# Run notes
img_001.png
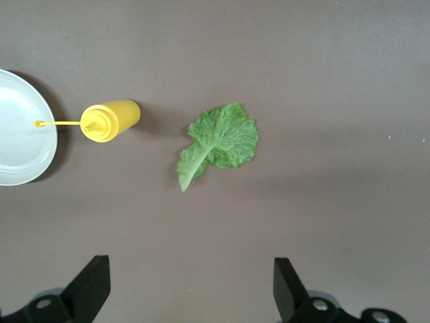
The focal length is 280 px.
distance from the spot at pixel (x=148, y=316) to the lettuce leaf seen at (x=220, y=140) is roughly 419mm
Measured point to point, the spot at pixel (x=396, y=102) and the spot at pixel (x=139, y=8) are 466mm apart.
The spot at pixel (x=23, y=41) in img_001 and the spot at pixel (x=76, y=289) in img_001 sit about 492mm from each other.
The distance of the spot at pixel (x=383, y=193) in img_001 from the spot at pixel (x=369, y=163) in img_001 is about 69mm.
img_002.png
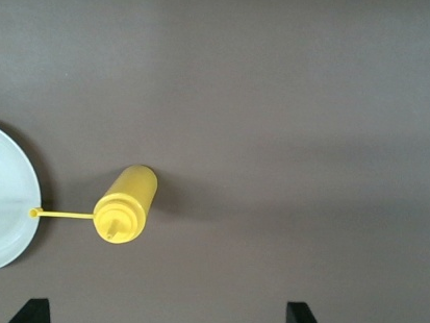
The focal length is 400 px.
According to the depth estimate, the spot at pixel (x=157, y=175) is 500mm from the camera.
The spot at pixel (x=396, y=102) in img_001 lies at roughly 494mm from the camera.
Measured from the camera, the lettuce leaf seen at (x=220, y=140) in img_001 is 484mm away.
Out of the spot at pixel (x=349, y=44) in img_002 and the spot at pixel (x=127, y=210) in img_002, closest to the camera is the spot at pixel (x=127, y=210) in img_002.
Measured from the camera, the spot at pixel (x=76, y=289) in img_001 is 115mm away.
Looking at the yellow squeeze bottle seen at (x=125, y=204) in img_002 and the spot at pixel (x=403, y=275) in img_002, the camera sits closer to the yellow squeeze bottle seen at (x=125, y=204) in img_002.
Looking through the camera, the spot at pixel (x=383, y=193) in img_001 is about 539mm away.
